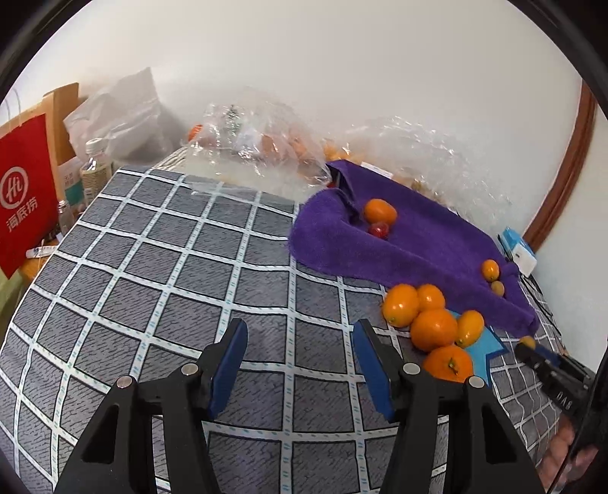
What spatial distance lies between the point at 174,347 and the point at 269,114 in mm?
311

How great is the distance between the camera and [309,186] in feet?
0.841

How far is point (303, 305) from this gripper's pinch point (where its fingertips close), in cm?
3.2

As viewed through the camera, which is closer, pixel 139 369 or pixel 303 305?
pixel 139 369

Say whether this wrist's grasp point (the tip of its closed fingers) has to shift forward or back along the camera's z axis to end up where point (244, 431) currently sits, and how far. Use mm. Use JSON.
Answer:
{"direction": "back", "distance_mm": 38}

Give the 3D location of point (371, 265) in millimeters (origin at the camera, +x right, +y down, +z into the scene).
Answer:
(60, 1, 190)

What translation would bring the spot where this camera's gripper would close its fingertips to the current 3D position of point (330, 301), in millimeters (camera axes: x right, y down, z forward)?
(22, -7, 41)

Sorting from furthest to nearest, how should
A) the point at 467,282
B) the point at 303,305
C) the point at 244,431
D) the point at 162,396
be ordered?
the point at 467,282
the point at 303,305
the point at 244,431
the point at 162,396

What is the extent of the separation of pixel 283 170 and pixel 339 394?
0.802 feet

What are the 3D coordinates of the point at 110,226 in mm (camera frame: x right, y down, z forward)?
(-165, -33, 152)

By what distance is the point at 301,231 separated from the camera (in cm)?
18.5

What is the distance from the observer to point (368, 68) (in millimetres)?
321

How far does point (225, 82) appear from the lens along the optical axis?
35.1 centimetres

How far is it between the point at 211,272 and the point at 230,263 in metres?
0.017

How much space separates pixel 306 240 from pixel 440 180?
37.7cm

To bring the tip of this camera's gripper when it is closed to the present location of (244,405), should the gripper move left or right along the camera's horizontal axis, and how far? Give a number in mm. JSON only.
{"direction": "left", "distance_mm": 29}

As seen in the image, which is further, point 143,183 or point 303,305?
point 143,183

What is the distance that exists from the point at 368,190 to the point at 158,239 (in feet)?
0.946

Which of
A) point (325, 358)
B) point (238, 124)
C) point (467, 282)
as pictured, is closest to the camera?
point (325, 358)

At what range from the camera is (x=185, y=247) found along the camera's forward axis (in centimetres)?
16.7

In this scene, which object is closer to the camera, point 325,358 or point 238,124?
point 325,358

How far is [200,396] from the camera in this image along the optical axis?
62 mm

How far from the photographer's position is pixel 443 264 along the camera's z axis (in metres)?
0.259

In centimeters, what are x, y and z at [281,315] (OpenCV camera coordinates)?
(-1.3, 3.3, 15.0)

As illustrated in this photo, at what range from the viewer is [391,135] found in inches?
14.11

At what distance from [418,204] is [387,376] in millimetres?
342

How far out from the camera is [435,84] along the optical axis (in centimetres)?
31.5
